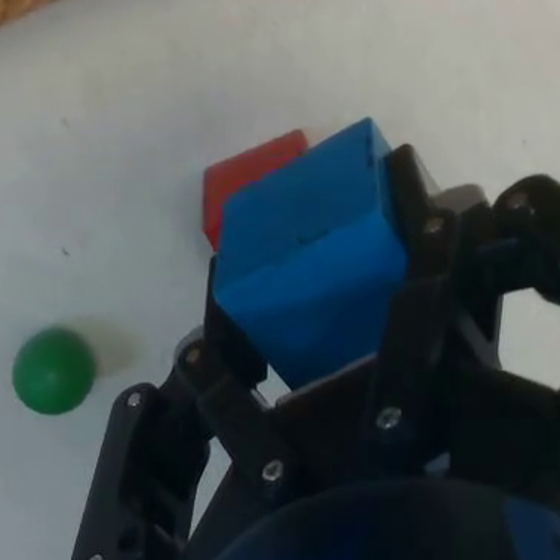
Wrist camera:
[request] The green ball: how wide? [mm]
[reply] 45 millimetres.
[request] Compute the depth of the green ball in camera coordinates. [mm]
[reply] 456 millimetres.
